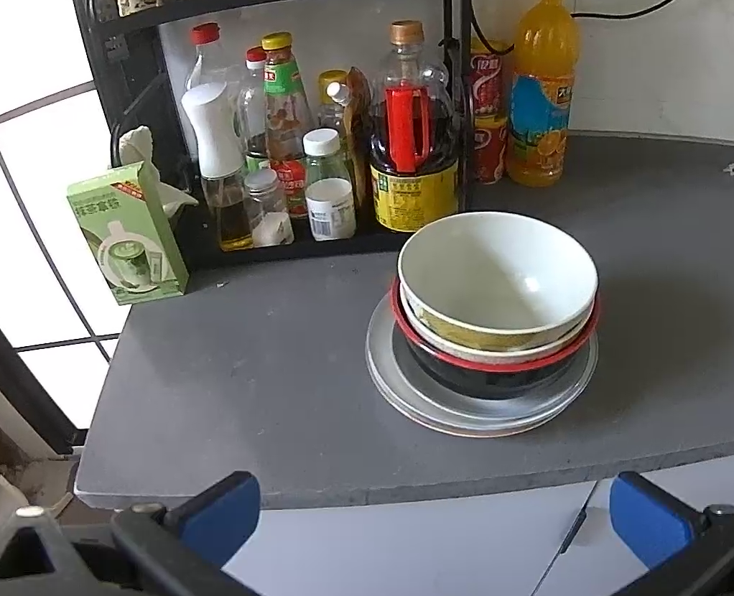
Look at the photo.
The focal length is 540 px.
**Question:** Where in the image can you see a grey counter?
**Answer:** x=731, y=329

**Question:** In this picture, how far from the camera is the point at x=349, y=235?
**Answer:** 64.9 centimeters

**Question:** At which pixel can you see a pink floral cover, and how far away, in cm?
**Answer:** This image doesn't seem to have a pink floral cover in it.

**Question:** How far are the point at x=603, y=522 and the white bowl at x=498, y=283 from each other?
**Answer:** 31.6 centimeters

**Question:** How much distance separates the camera from the green tissue box?
**Answer:** 56.0 centimeters

